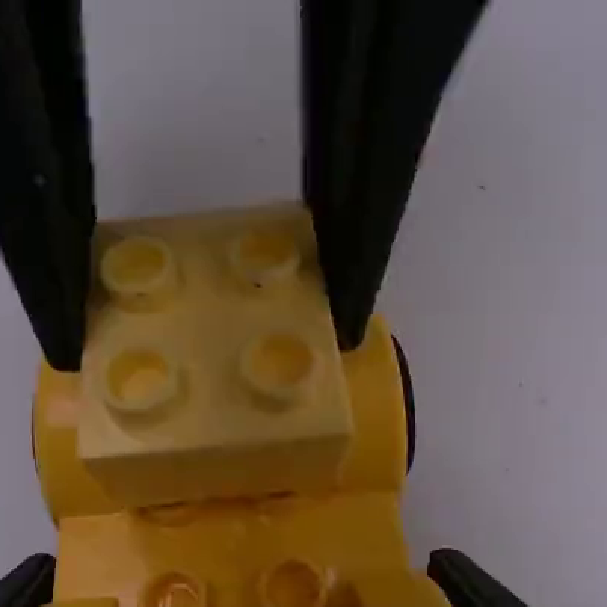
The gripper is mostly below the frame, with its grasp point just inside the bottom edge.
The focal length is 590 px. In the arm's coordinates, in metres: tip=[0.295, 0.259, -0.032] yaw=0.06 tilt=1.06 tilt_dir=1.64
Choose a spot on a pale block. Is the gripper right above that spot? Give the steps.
Pale block: at (215, 354)
Where the gripper would land: (252, 586)
Error right in the image ≈ -0.004 m
Error up in the image ≈ 0.018 m
Image right, in the arm's axes = (cos(yaw), sin(yaw)) = (cos(0.06), sin(0.06)) = (0.998, 0.060)
Image up, in the arm's axes = (-sin(yaw), cos(yaw)) = (-0.060, 0.998)
Move = error right × image right + error up × image up = -0.004 × (0.998, 0.060) + 0.018 × (-0.060, 0.998) = (-0.005, 0.018) m
New position = tip + move = (0.295, 0.259) + (-0.005, 0.018) = (0.290, 0.277) m
Length of the move = √((-0.005)² + 0.018²) = 0.019 m
Lined up (within 0.02 m)? 0.019 < 0.02, so yes
